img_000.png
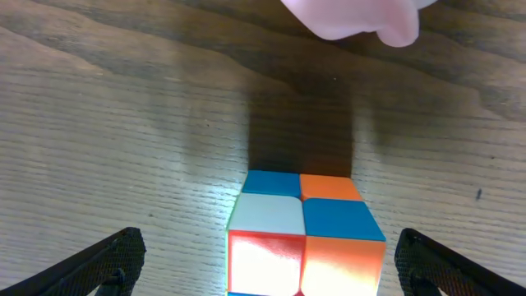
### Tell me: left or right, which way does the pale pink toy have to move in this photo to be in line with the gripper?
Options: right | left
left

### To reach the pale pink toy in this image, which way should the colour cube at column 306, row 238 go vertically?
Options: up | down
up

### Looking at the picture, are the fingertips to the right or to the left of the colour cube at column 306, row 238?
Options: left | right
left

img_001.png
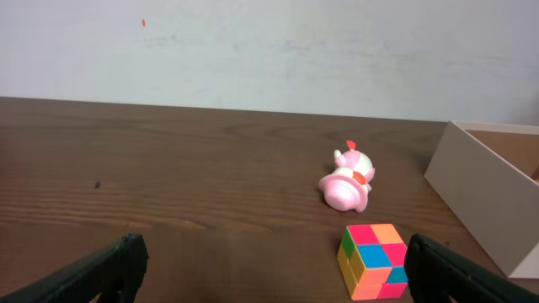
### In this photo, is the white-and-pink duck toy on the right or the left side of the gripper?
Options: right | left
right

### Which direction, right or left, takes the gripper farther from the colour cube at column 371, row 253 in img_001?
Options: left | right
left

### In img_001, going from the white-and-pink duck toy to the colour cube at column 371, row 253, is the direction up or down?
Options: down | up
down

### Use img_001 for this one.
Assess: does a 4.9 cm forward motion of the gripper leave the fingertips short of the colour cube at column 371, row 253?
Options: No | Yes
Yes

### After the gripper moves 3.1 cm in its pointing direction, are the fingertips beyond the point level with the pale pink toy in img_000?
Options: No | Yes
Yes

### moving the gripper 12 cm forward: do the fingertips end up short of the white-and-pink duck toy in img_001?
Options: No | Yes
Yes

